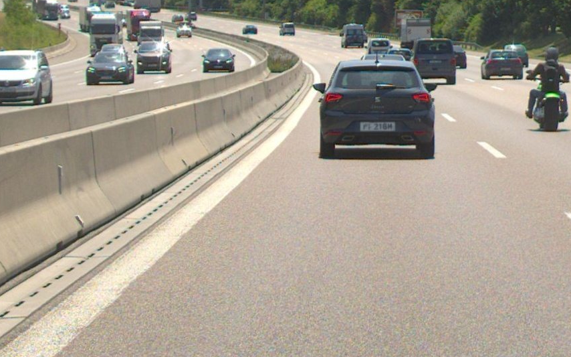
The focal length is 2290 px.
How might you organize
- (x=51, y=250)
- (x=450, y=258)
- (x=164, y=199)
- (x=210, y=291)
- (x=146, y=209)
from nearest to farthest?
(x=210, y=291)
(x=51, y=250)
(x=450, y=258)
(x=146, y=209)
(x=164, y=199)

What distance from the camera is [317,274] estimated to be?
1680cm

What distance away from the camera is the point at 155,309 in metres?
14.4

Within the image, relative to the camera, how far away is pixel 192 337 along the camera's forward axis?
515 inches

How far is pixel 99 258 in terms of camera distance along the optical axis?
18.2m

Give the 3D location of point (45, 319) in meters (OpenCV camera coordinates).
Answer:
(-1.45, 0.85, 14.02)

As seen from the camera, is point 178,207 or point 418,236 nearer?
point 418,236

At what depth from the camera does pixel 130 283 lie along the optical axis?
16.2 meters

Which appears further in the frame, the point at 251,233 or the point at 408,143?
the point at 408,143

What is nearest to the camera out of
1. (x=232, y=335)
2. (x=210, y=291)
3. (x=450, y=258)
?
(x=232, y=335)

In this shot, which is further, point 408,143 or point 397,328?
point 408,143

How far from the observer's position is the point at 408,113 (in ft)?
104

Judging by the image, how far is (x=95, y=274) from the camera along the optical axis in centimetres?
1692

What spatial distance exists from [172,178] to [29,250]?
9.83 m

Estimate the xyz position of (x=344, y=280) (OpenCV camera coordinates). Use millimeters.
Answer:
(421, 721, 16344)

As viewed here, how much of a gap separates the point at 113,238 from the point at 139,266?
233cm

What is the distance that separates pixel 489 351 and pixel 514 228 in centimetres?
888

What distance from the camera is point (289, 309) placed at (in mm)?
14428

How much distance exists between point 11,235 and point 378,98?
1661 centimetres

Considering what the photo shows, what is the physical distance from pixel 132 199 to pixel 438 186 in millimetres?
7364

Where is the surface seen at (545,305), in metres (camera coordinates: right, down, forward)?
(1.67, 0.81, 14.66)

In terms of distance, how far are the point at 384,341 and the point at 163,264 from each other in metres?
4.99

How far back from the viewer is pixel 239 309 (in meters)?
14.4
